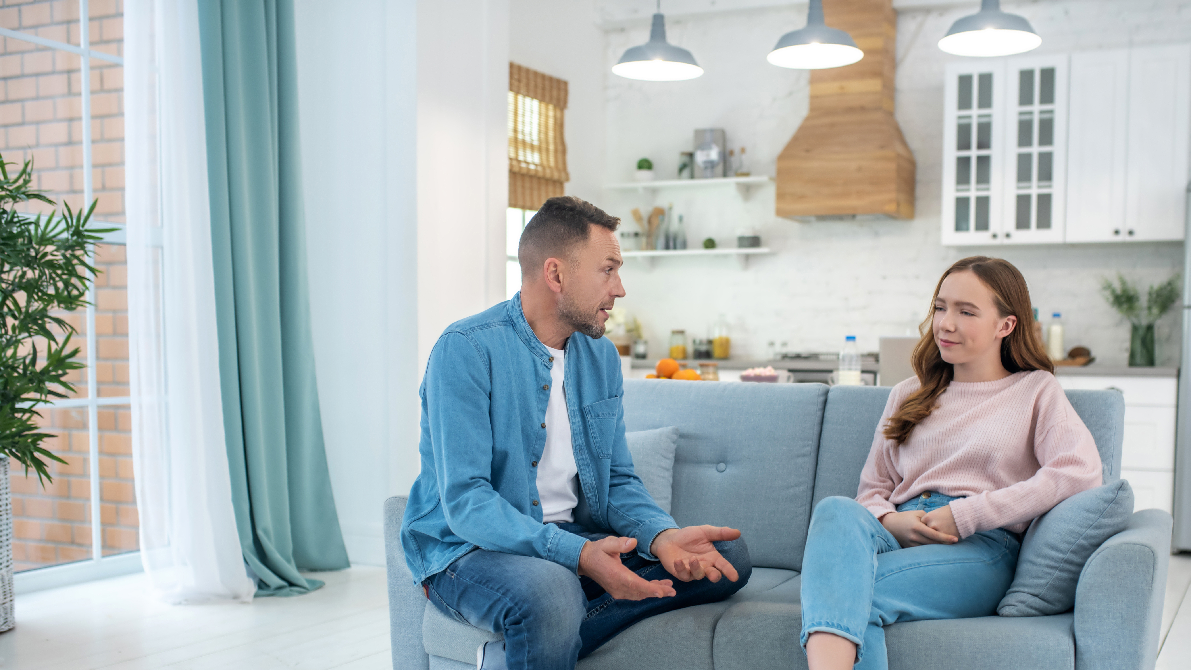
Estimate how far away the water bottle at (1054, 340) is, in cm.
555.5
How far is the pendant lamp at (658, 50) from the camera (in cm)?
416.4
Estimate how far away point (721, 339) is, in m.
6.477
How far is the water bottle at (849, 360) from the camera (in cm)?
374.2
